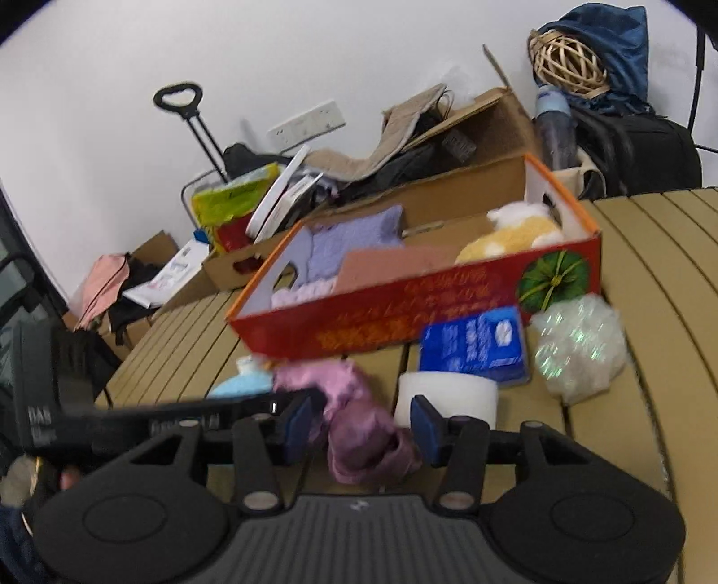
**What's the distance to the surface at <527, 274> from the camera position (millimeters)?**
205 mm

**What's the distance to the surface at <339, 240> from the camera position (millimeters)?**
431 mm

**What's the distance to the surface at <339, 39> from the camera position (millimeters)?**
695 mm

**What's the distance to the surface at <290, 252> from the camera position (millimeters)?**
425 mm

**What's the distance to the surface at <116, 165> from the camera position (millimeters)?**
1120 mm

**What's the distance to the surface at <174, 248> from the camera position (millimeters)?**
1374 mm

